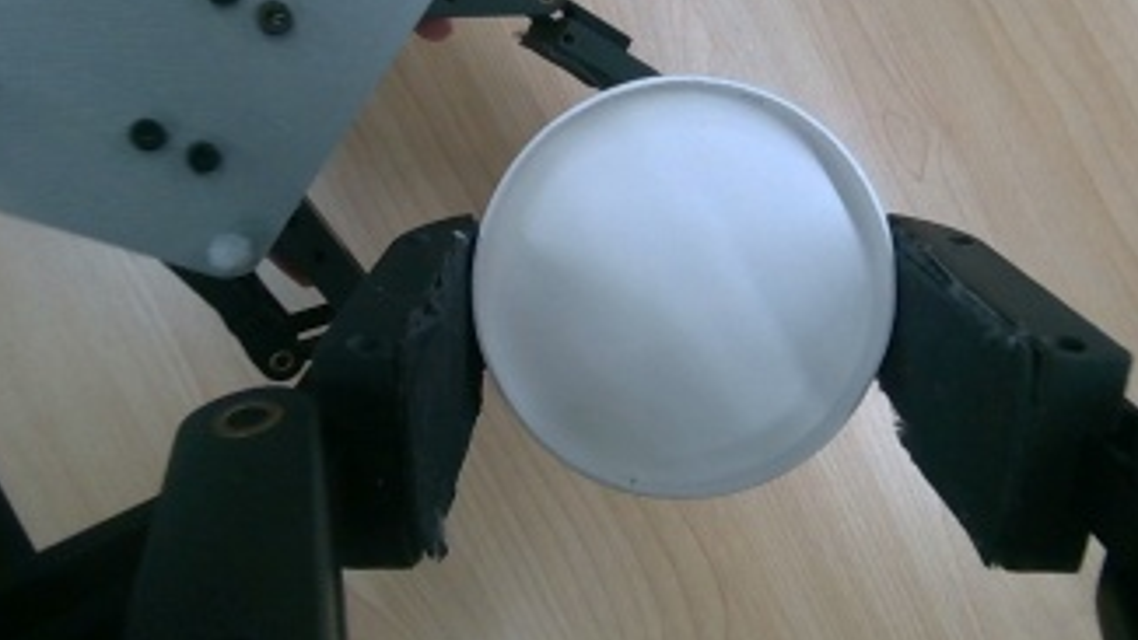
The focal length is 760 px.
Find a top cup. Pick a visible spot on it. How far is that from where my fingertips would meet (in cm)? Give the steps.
Where the fingertips would meet: pixel (671, 270), depth ≈ 11.2 cm
Top cup: pixel (677, 285), depth ≈ 9.3 cm
Ahead = object depth - fingertip depth = 9.3 - 11.2 = -1.9 cm
Right of the fingertips ≈ -0.1 cm
Down from the fingertips ≈ 0.1 cm
Total distance = √(ahead² + right² + down²) = √((-1.9)² + (-0.1)² + 0.1²) = 1.9 cm
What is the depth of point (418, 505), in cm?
7.3
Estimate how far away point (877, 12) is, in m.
0.303
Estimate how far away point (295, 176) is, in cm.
12.7
